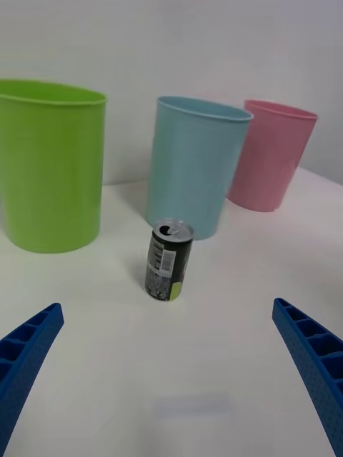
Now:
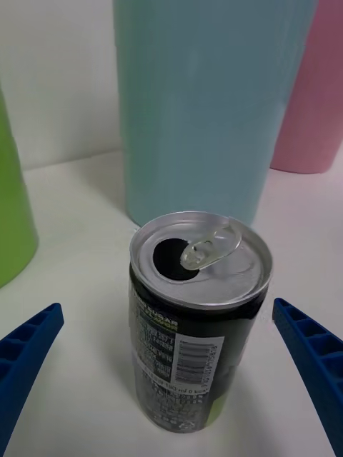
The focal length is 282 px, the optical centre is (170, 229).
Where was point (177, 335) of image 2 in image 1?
[163, 249]
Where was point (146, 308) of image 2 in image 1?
[156, 241]
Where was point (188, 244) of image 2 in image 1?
[170, 227]
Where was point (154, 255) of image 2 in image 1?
[160, 229]
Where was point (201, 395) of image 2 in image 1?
[168, 278]
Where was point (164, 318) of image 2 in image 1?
[160, 244]
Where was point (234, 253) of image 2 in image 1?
[183, 231]
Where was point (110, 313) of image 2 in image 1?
[135, 261]
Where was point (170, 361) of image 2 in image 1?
[160, 260]
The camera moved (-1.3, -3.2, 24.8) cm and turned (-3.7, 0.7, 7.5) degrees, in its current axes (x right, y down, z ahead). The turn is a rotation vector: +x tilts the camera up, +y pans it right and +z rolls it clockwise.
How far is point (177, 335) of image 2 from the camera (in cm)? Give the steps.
In image 1: (163, 249)
Lens distortion: small
With the camera's turn undone = (163, 249) rotated by (3.7, -0.7, -7.5) degrees = (161, 232)
Parallax in y = 232 − 335 = -103 px
Pixels from centre = 232 − 229 = 3 px
Depth = (focal length × move down − pixels from centre × move ahead) / parallax = (282 × (-3.2) − 3 × 24.8) / (-103) = (-902.4 − 74.4) / (-103) = -976.8 / (-103) = 9.5 cm
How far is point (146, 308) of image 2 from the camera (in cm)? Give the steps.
In image 1: (156, 241)
Lens distortion: small
With the camera's turn undone = (156, 241) rotated by (3.7, -0.7, -7.5) degrees = (153, 225)
Parallax in y = 225 − 308 = -83 px
Pixels from centre = 225 − 229 = -4 px
Depth = (focal length × move down − pixels from centre × move ahead) / parallax = (282 × (-3.2) − (-4) × 24.8) / (-83) = (-902.4 − (-99.2)) / (-83) = -803.2 / (-83) = 9.7 cm
